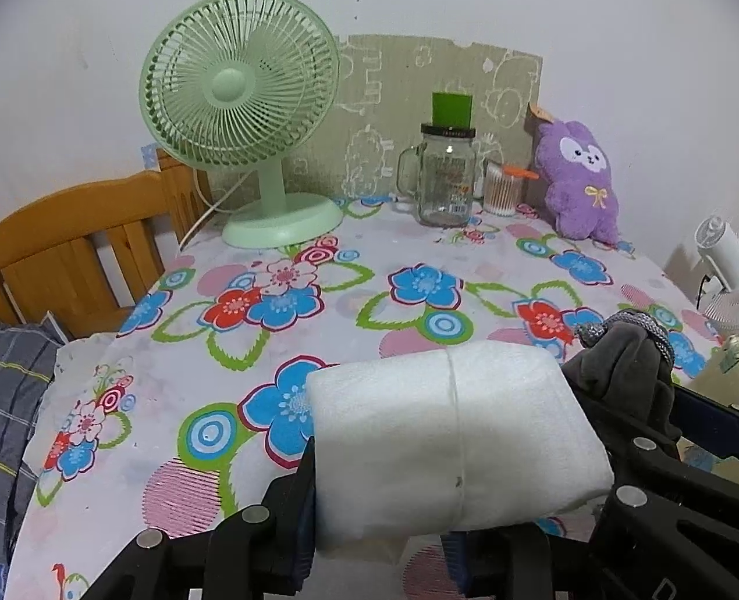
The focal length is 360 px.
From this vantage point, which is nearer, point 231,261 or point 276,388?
point 276,388

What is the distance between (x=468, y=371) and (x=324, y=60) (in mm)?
351

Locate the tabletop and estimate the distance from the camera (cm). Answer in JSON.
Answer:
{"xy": [267, 415], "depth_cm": 22.6}

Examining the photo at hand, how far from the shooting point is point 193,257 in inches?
17.20

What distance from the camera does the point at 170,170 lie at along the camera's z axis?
50.3cm

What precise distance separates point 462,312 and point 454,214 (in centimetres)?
19.5

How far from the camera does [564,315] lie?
1.028 ft

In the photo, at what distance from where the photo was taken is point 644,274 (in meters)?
0.40

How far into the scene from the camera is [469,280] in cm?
36.4

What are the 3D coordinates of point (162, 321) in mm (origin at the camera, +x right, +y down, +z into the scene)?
(-209, 15, 320)

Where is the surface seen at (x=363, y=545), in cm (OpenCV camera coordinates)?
(-0.2, 6.1, 7.4)

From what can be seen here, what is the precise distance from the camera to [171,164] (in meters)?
0.50

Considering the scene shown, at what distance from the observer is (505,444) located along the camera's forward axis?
0.245 feet

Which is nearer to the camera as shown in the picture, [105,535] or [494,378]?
[494,378]

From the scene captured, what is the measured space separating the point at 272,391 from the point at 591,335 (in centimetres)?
20.5

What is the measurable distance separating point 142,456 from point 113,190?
546mm

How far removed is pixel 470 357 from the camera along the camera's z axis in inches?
3.98

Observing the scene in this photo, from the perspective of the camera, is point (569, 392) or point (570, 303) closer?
point (569, 392)
